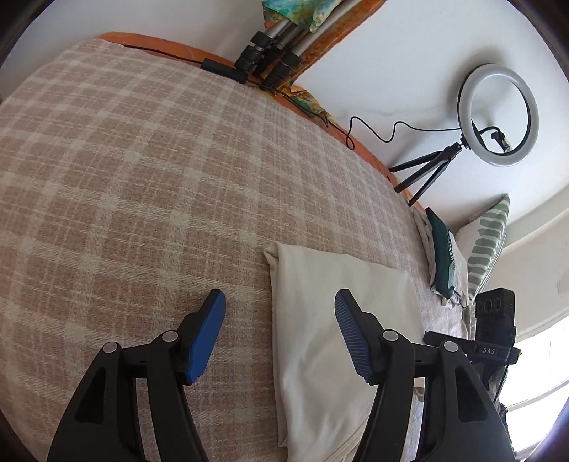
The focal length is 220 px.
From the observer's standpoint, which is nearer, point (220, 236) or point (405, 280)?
point (220, 236)

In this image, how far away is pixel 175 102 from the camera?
159 mm

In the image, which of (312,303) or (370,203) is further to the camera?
(370,203)

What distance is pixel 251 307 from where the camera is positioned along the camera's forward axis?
130mm

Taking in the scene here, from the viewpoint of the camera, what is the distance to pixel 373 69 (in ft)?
0.893

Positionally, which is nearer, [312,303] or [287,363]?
[287,363]

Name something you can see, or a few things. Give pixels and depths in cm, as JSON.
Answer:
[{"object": "black mini tripod", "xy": [437, 163], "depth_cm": 37.3}]

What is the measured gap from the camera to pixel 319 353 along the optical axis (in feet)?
0.451

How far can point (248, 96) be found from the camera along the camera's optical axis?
0.230 m

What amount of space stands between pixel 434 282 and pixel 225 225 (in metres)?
0.400

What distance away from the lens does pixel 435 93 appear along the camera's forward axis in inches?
11.25

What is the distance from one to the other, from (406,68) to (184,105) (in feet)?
1.233

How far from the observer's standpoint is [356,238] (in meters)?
0.236

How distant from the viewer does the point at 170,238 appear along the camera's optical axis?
116 mm

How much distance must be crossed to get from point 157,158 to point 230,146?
0.068 metres

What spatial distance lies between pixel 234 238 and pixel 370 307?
142 millimetres

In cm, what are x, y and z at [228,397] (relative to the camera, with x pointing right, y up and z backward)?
(-2.9, -9.2, -9.5)

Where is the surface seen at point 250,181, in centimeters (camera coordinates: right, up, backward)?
(-2.4, 4.4, -17.4)
